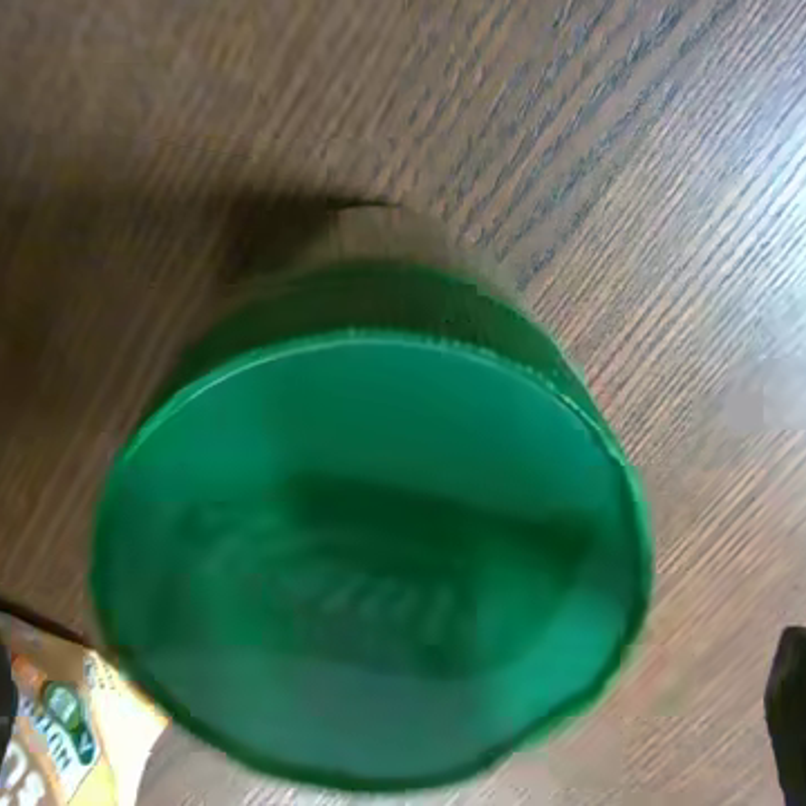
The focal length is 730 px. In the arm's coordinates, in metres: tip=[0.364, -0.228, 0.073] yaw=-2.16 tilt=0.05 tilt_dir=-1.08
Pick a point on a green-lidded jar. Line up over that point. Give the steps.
Green-lidded jar: pixel (370, 527)
Spot straight below the gripper: (397, 667)
Offset right in the image: about -0.003 m
Offset up in the image: about 0.024 m
Image right, in the arm's axes = (cos(yaw), sin(yaw)) = (cos(-2.16), sin(-2.16)) = (-0.556, -0.831)
Image up, in the arm's axes = (-sin(yaw), cos(yaw)) = (0.831, -0.556)
Move = offset right * image right + offset up * image up = -0.003 * (-0.556, -0.831) + 0.024 * (0.831, -0.556) = (0.022, -0.011) m
Goal = tip + move = (0.364, -0.228) + (0.022, -0.011) = (0.386, -0.239) m
Length of the move = sqrt(0.022^2 + (-0.011)^2) = 0.025 m
Lined up to begin with (within 0.02 m)? 0.025 >= 0.02, so no
